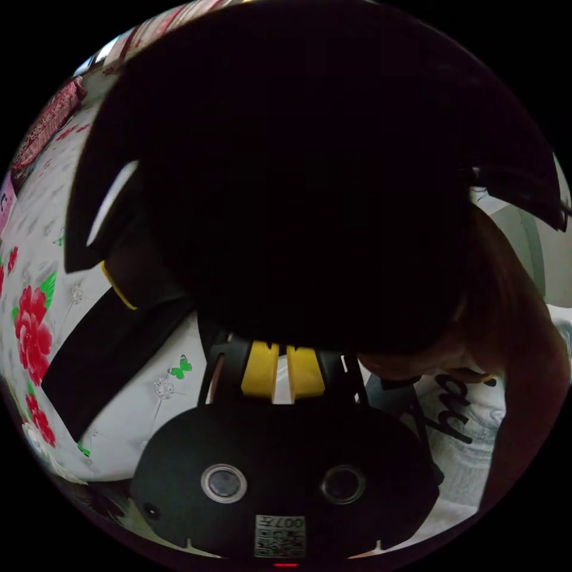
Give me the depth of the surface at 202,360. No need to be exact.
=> 0.24 m
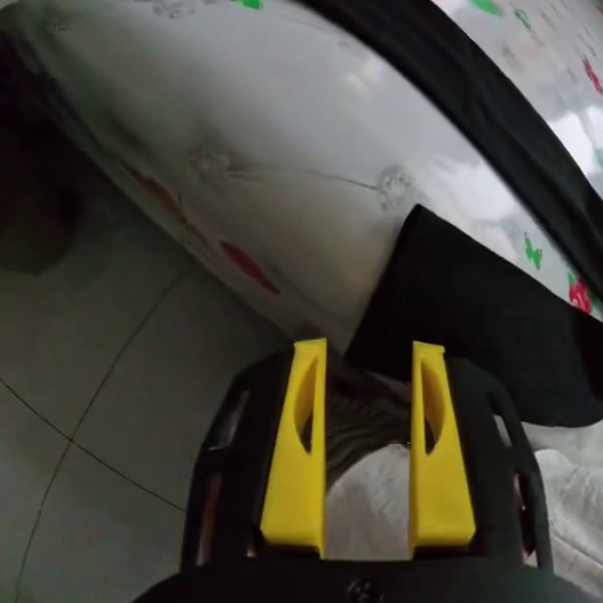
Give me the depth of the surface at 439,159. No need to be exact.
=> 0.25 m
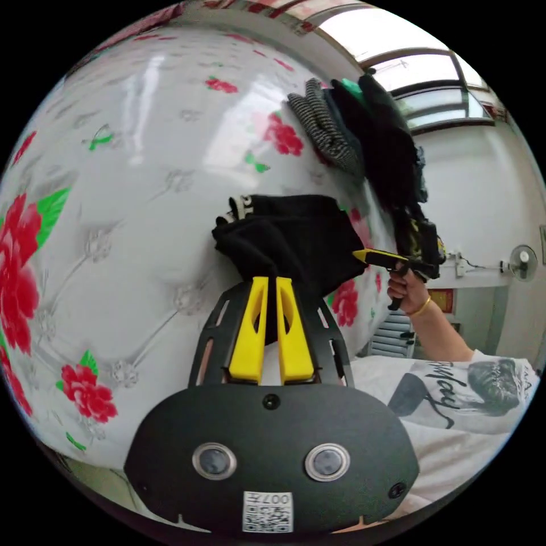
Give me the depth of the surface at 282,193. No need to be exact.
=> 0.29 m
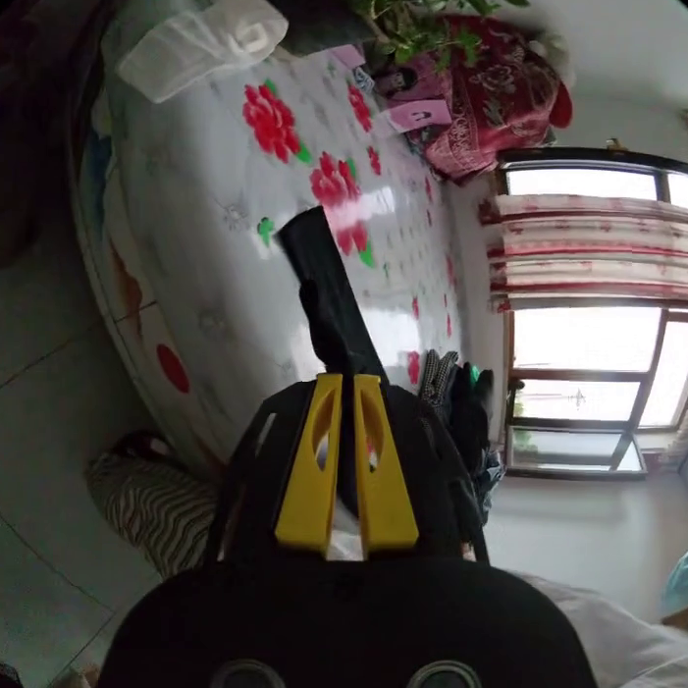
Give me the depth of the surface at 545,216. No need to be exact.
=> 1.57 m
